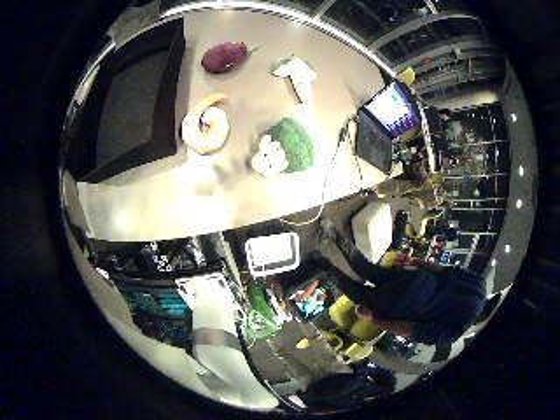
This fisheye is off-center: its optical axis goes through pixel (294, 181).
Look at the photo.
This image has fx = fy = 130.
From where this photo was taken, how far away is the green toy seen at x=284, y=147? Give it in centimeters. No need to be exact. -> Approximately 33 cm
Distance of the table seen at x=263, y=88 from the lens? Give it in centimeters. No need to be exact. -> Approximately 37 cm
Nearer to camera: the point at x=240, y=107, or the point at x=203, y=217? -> The point at x=203, y=217
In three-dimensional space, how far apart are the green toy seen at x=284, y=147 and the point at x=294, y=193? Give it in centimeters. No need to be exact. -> Approximately 15 cm
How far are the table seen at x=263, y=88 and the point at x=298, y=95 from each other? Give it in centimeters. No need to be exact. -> Approximately 12 cm
